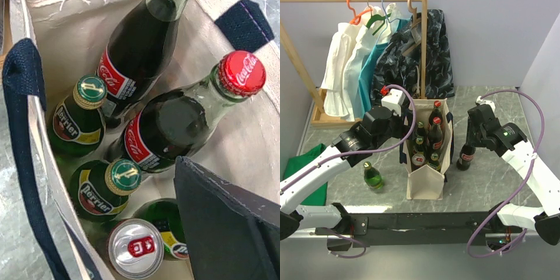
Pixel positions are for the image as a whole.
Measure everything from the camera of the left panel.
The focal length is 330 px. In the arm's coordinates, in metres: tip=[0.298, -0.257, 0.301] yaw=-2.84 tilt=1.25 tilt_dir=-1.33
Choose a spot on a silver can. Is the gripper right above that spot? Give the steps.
Silver can: at (135, 248)
Spot straight below the gripper: (47, 214)
Gap right in the image: about 0.074 m
Gap up in the image: about -0.039 m
Image right, in the arm's axes = (cos(yaw), sin(yaw)) = (cos(-2.84), sin(-2.84)) = (-0.955, -0.297)
Image up, in the arm's axes = (-sin(yaw), cos(yaw)) = (0.297, -0.955)
Move = gap right * image right + gap up * image up = 0.074 * (-0.955, -0.297) + (-0.039) * (0.297, -0.955) = (-0.082, 0.015) m
Goal = tip + move = (0.298, -0.257) + (-0.082, 0.015) = (0.216, -0.242) m
Length of the move = sqrt((-0.082)^2 + 0.015^2) = 0.083 m
Lined up (within 0.02 m)? 0.083 >= 0.02, so no
